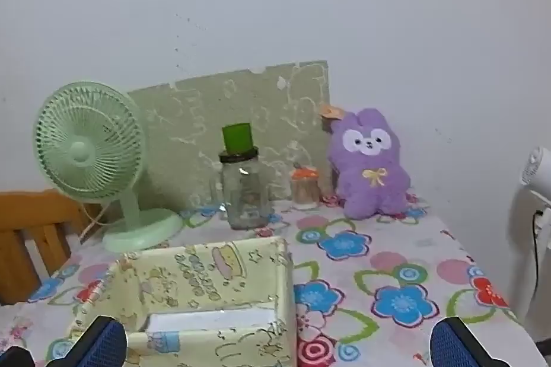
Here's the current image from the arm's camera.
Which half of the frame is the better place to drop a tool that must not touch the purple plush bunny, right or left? left
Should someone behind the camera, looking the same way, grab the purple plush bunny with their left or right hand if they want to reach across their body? left
